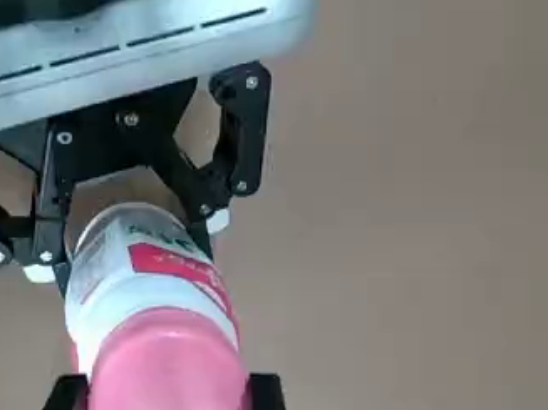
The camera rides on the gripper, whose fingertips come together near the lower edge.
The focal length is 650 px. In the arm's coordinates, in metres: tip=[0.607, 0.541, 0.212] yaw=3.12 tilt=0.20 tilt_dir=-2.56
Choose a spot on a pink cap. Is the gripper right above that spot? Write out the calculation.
Pink cap: at (160, 395)
Where the gripper would land: (172, 400)
Gap right in the picture ≈ -0.004 m
Gap up in the picture ≈ 0.005 m
Picture right, in the arm's axes = (cos(yaw), sin(yaw)) = (cos(3.12), sin(3.12)) = (-1.000, 0.022)
Picture up, in the arm's axes = (-sin(yaw), cos(yaw)) = (-0.022, -1.000)
Move = gap right · picture right + gap up · picture up = -0.004 · (-1.000, 0.022) + 0.005 · (-0.022, -1.000) = (0.004, -0.005) m
Target = tip + move = (0.607, 0.541) + (0.004, -0.005) = (0.611, 0.536) m
Length of the move = √(0.004² + (-0.005)²) = 0.006 m
Lined up (within 0.02 m)? 0.006 < 0.02, so yes
